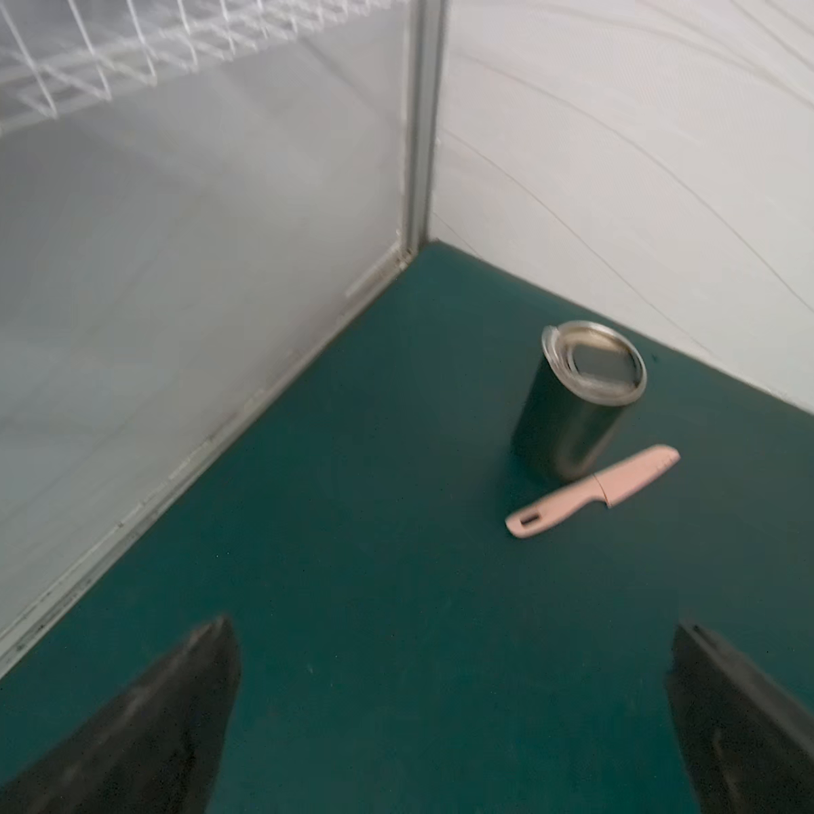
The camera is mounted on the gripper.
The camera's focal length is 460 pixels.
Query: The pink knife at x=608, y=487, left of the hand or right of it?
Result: Right, judging by the image.
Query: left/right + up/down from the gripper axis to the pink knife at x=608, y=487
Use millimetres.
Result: The gripper should go 141mm to the right and 170mm down.
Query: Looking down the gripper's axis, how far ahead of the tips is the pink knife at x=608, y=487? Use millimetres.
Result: That'd be 277mm.
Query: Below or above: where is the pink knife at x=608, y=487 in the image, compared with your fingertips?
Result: In the image, the pink knife at x=608, y=487 is above the fingertips.
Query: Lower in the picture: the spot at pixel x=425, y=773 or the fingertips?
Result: The spot at pixel x=425, y=773 is lower in the picture.
